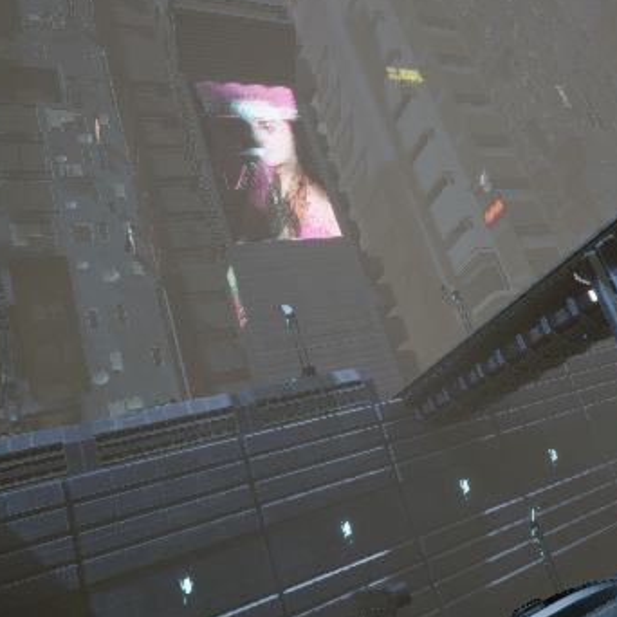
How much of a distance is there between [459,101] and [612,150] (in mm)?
20192

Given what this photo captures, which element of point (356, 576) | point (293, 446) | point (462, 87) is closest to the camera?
point (356, 576)

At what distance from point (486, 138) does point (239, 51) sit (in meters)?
29.9

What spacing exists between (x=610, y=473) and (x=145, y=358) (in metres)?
27.6

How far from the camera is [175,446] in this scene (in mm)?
23131

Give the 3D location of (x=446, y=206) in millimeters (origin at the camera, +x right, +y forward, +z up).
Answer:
(15585, 63014, 11338)

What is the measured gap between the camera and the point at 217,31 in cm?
4627

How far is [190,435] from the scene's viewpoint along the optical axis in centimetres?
2344

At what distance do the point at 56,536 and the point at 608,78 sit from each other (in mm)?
81221

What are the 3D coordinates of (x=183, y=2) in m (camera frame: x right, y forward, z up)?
(-8.64, 45.69, 22.30)

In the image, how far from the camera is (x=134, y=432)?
75.9ft

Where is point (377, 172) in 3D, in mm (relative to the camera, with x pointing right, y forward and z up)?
(9529, 75965, 17779)

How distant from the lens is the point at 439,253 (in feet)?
214

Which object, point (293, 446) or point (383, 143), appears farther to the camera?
point (383, 143)

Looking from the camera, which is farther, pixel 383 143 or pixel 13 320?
pixel 383 143

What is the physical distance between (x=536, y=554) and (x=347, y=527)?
9182 millimetres

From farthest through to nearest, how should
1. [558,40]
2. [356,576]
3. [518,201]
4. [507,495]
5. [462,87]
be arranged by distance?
[558,40] → [462,87] → [518,201] → [507,495] → [356,576]

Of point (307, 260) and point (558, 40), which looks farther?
point (558, 40)

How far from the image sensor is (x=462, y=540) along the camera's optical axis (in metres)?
23.9

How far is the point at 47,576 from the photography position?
19.8m

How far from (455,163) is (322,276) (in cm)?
3095

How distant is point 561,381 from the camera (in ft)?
96.4

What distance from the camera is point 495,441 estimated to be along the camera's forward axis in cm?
2654
